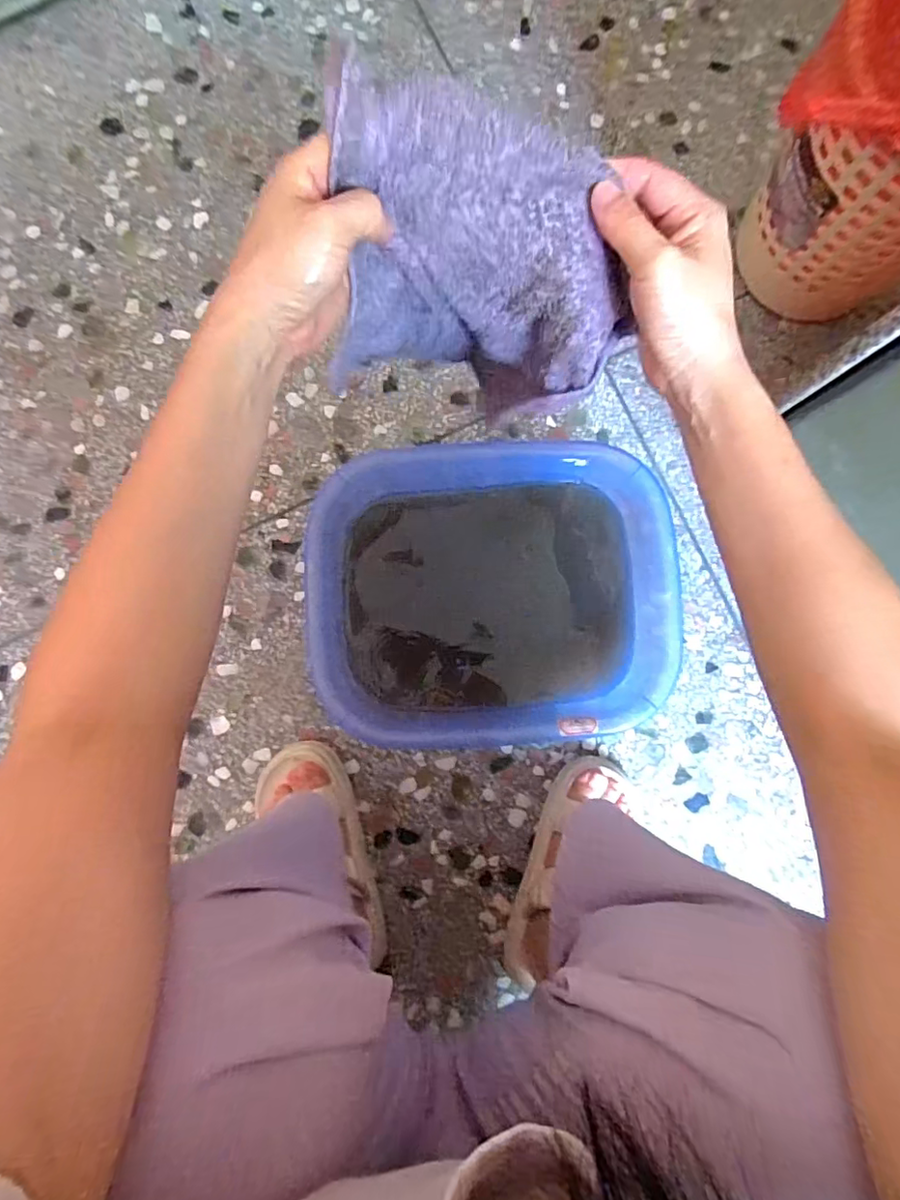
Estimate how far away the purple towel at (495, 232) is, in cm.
37.8
